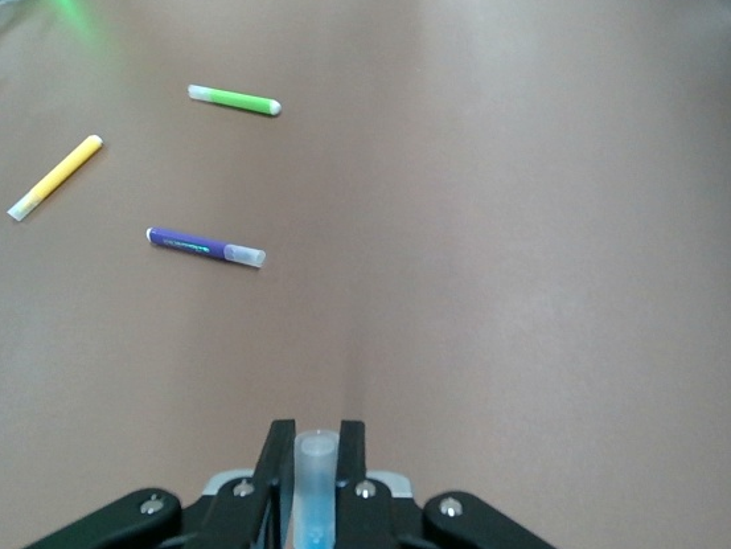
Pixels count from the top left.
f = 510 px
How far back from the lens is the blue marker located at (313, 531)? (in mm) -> 147 millimetres
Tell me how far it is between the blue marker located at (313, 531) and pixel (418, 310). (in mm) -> 266 millimetres
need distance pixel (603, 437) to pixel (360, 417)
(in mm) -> 161 millimetres
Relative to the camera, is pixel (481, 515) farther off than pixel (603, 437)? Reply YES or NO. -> NO
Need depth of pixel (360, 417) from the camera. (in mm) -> 369 millimetres
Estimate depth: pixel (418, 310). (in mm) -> 402 millimetres
